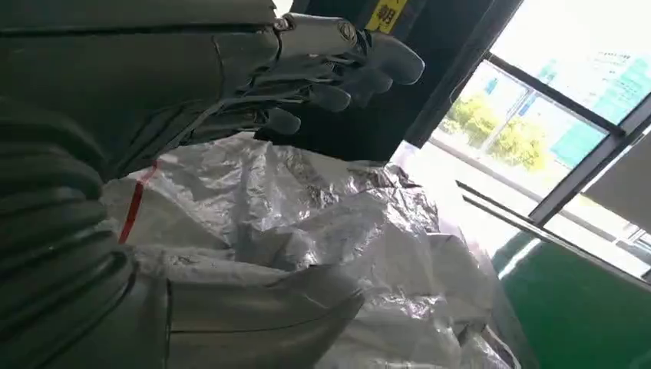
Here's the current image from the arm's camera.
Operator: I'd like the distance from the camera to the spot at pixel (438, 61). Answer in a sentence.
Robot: From the look of it, the spot at pixel (438, 61) is 10.4 in from the camera.
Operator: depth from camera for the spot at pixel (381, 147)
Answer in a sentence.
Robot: The camera is separated from the spot at pixel (381, 147) by 11.9 in.
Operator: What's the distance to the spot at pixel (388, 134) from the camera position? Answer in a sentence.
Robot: Seen from the camera, the spot at pixel (388, 134) lies at a depth of 11.7 in.
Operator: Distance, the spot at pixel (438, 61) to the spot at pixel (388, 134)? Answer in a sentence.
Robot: The segment joining the spot at pixel (438, 61) and the spot at pixel (388, 134) has a length of 2.8 in.
